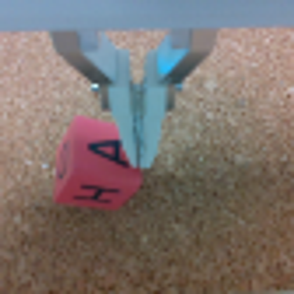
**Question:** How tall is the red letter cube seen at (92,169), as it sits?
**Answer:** ~5.0 cm

